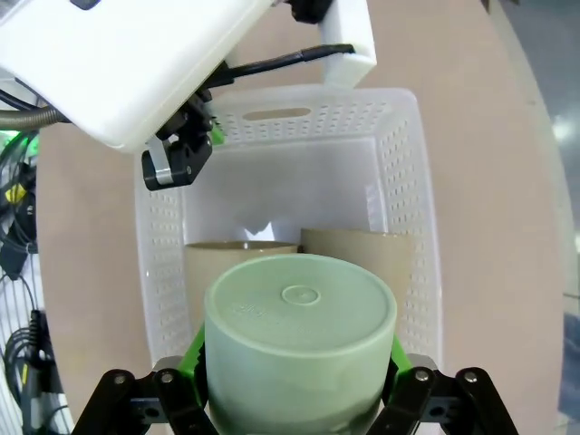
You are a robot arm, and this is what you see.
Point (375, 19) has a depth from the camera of 31.0 centimeters.
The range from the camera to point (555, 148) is 118.3 centimeters.
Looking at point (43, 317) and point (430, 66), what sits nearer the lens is point (430, 66).
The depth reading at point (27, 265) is 43.2 centimeters.
